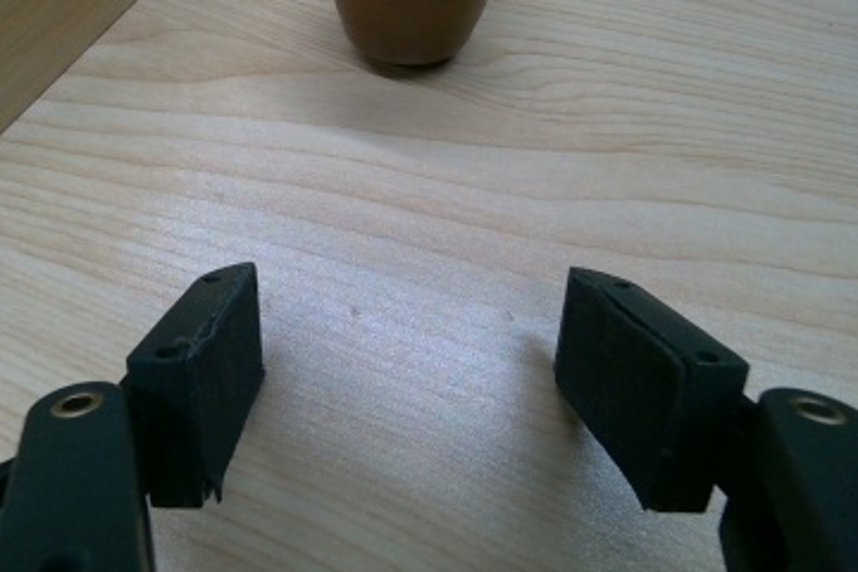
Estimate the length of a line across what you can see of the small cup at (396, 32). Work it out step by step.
Physical size ~ 3.4 cm
Edge pixels: (346, 32), (470, 32)
Apparent size = 470 - 346 = 124 px
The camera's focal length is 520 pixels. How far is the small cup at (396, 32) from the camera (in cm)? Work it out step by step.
Depth = focal length * physical size / apparent size = 520 * 3.4 / 124 = 14.3 cm
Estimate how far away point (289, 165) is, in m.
0.13
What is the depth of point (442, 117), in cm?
14.2
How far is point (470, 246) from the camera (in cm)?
12.2
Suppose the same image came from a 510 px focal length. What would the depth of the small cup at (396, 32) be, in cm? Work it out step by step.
Depth = focal length * physical size / apparent size = 510 * 3.4 / 124 = 14.0 cm
